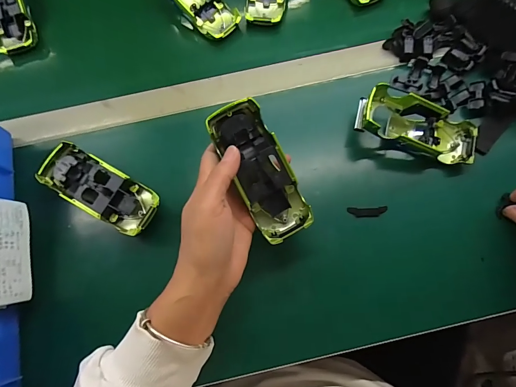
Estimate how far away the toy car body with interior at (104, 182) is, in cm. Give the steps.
Edges: (45, 159), (150, 220)
Actual size ≈ 13.4 cm
Apparent size = √((150 - 45)² + (220 - 159)²) = 121 px
Focal length ≈ 320 px
Distance from the camera = focal length × actual size / apparent size = 320 × 13.4 / 121 = 35.4 cm
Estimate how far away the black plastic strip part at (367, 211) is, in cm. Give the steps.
Edges: (346, 211), (387, 209)
Actual size ≈ 4.5 cm
Apparent size = √((387 - 346)² + (211 - 209)²) = 41 px
Distance from the camera = focal length × actual size / apparent size = 320 × 4.5 / 41 = 35.1 cm
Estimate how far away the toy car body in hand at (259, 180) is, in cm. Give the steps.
Edges: (226, 104), (294, 234)
Actual size ≈ 13.8 cm
Apparent size = √((294 - 226)² + (234 - 104)²) = 147 px
Distance from the camera = focal length × actual size / apparent size = 320 × 13.8 / 147 = 30.0 cm
